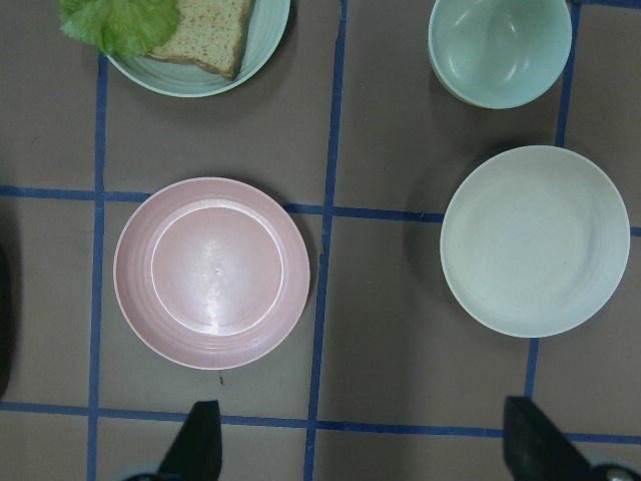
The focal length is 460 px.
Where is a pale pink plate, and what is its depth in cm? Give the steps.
Position in the image: (212, 263)
Opposite edges: (114, 273), (308, 273)
Size in pixels = 308 - 114 = 194 px
True size: about 20.6 cm
Distance from the camera = focal length * true size / size in pixels = 460 * 20.6 / 194 = 48.8 cm
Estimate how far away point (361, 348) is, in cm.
51.8
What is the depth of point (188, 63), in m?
0.474
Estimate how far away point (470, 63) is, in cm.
48.4
